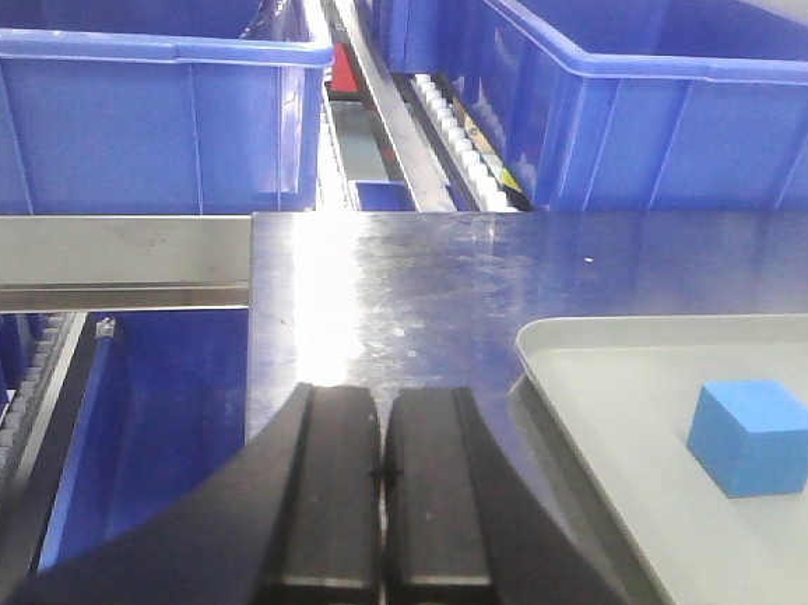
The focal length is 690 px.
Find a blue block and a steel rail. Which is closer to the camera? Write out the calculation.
Blue block: at (755, 439), depth ~ 28.4 cm
Steel rail: at (90, 259), depth ~ 60.5 cm
Compare the depths: 28.4 < 60.5
Answer: blue block
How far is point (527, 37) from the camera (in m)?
0.67
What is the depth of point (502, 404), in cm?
36.0
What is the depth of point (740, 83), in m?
0.58
